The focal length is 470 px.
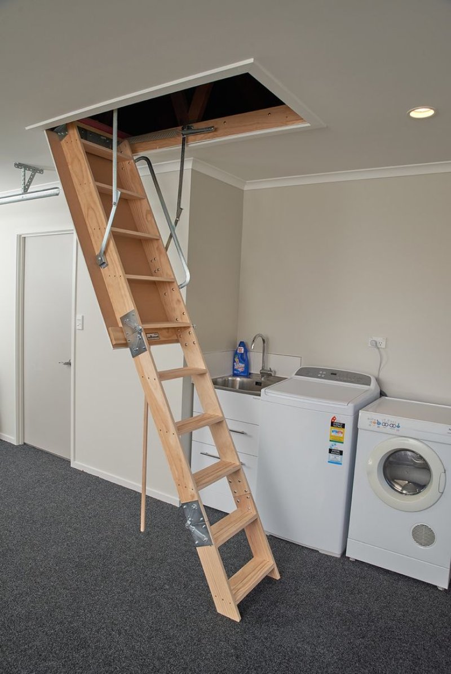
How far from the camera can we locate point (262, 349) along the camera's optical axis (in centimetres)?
382

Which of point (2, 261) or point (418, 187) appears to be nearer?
point (418, 187)

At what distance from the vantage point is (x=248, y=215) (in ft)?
12.7

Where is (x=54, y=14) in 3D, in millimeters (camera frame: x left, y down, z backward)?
(577, -1089, -1599)

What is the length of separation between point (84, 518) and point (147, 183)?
2400mm

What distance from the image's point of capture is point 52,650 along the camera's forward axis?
2033 millimetres

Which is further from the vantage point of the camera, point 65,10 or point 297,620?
point 297,620

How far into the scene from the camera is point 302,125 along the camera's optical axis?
2465 millimetres

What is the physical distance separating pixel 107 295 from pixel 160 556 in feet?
5.08

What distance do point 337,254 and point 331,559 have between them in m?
2.06

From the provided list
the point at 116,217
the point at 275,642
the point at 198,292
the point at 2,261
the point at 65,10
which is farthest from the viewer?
the point at 2,261

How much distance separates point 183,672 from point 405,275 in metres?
2.62

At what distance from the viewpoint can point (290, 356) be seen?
3701 millimetres

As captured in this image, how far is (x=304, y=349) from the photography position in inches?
143

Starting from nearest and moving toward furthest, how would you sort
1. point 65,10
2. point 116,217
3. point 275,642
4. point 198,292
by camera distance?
point 65,10 → point 275,642 → point 116,217 → point 198,292

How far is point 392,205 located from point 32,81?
2328 mm

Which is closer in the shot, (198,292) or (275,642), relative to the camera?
(275,642)

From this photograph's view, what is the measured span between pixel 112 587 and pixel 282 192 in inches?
115

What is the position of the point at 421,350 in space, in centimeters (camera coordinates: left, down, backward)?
(-131, 9, -318)

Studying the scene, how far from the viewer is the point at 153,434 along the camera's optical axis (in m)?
3.54

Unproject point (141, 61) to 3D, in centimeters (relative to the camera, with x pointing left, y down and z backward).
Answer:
(34, -110, -189)

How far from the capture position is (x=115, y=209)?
8.36ft

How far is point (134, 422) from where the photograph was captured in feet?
12.0
